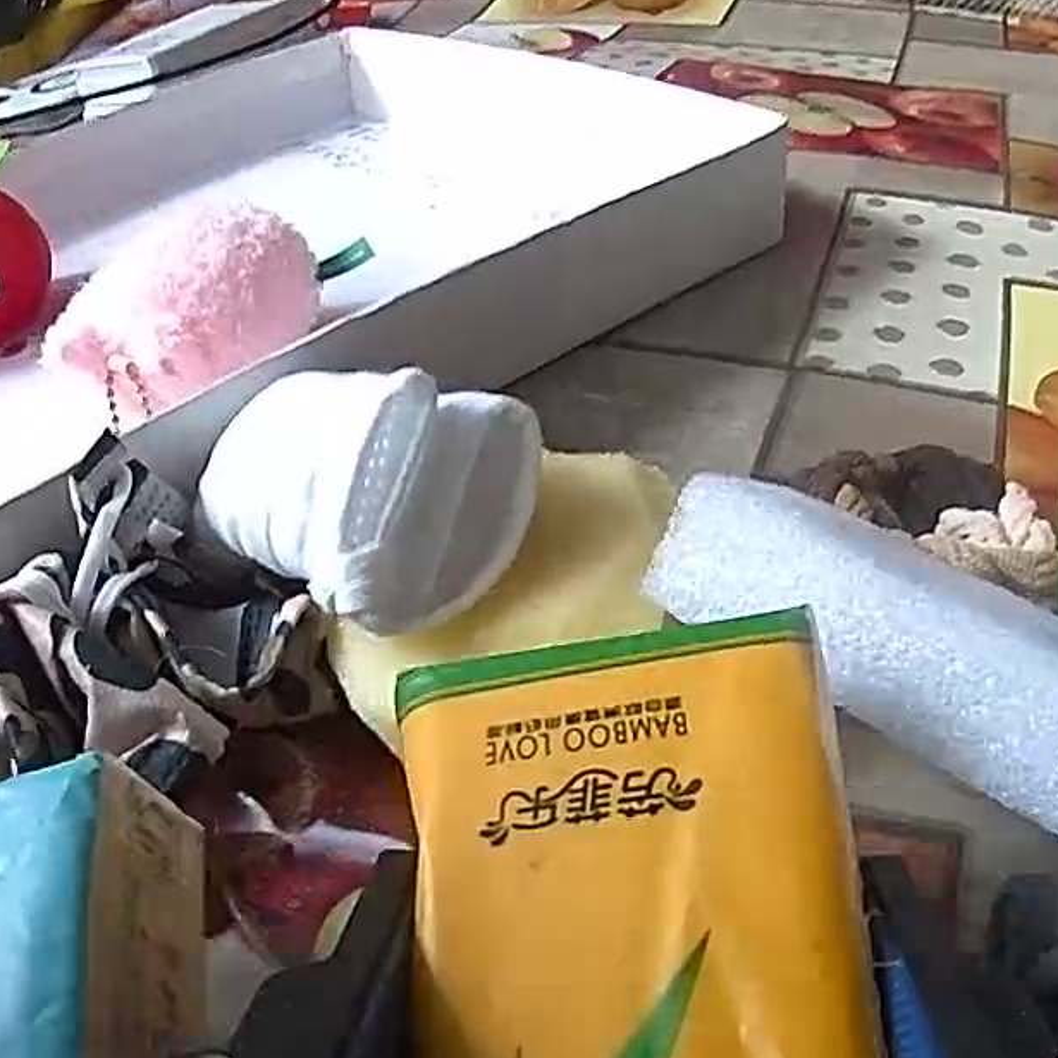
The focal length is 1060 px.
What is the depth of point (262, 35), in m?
0.52
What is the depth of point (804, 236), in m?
0.33
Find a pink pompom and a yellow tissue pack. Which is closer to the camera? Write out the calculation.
Pink pompom: pixel (191, 293), depth ≈ 24.0 cm
Yellow tissue pack: pixel (656, 955), depth ≈ 9.5 cm
Comparison: 9.5 < 24.0
Closer to the camera: yellow tissue pack
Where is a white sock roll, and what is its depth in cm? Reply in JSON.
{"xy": [372, 491], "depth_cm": 15.0}
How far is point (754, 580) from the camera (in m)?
0.15
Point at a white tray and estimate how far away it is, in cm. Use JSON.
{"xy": [568, 252], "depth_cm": 25.2}
